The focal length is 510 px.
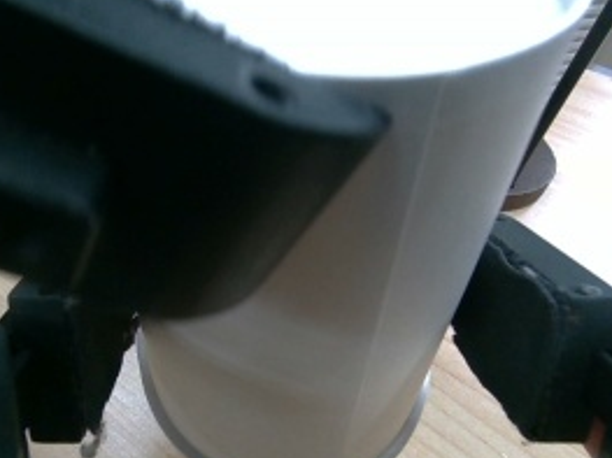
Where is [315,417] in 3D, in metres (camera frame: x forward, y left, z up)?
(0.074, -0.001, -0.027)

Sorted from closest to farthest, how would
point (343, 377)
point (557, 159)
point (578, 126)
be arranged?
1. point (343, 377)
2. point (557, 159)
3. point (578, 126)

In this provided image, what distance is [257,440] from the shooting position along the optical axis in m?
0.078

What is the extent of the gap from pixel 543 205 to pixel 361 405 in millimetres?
239

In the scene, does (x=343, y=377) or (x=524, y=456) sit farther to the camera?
(x=524, y=456)

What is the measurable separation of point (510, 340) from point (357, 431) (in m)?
0.027

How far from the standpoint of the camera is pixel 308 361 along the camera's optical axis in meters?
0.065

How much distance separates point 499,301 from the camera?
83 mm

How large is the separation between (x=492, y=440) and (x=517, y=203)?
13.5 cm

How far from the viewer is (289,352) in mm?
64

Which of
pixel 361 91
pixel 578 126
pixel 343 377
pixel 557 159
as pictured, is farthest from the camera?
pixel 578 126

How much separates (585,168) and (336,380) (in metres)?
0.303

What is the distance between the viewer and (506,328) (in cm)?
8.2

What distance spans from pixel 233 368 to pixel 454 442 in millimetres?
130

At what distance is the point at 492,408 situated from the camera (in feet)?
0.605

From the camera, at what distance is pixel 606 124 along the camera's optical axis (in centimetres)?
37.0

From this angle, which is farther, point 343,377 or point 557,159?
point 557,159

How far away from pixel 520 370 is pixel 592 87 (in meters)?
0.407

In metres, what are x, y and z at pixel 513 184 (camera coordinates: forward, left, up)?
(0.267, -0.103, 0.023)

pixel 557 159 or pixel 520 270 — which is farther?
pixel 557 159

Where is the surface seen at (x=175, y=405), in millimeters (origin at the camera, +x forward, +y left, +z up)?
(82, 22, -29)

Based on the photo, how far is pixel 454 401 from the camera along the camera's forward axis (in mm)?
183

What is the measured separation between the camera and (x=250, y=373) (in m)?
0.067
